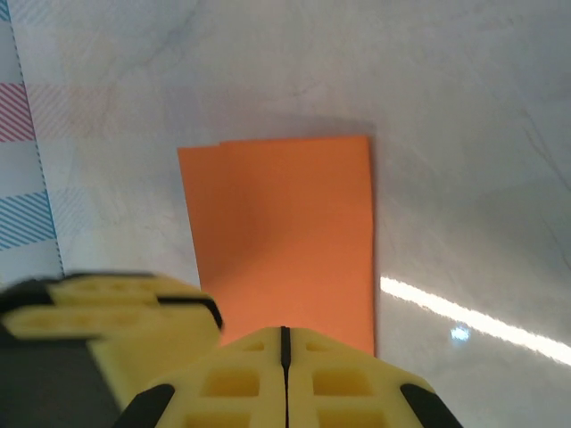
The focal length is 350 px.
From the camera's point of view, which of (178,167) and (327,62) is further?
(178,167)

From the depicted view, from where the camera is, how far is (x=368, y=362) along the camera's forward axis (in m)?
0.071

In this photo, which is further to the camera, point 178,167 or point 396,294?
point 178,167

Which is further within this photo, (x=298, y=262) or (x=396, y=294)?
(x=298, y=262)

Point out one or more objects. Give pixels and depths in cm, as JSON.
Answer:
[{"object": "narrow rectangle", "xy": [281, 232], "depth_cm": 16.6}]

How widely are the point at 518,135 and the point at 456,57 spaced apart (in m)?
0.028

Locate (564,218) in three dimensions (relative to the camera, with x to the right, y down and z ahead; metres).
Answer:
(0.074, 0.001, 0.091)

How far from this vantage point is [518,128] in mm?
94

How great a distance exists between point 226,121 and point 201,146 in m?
0.022

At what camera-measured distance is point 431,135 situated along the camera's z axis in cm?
11.0

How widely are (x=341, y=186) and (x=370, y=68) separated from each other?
0.044 meters

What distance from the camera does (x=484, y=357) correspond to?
4.49 inches

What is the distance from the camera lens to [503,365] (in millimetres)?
110

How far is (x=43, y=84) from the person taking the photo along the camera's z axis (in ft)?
1.355

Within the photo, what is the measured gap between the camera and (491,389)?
0.376ft

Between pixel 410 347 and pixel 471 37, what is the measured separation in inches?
4.21

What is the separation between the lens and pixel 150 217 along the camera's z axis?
0.277m

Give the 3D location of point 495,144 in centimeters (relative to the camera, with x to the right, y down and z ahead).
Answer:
(6.1, -2.0, 9.8)
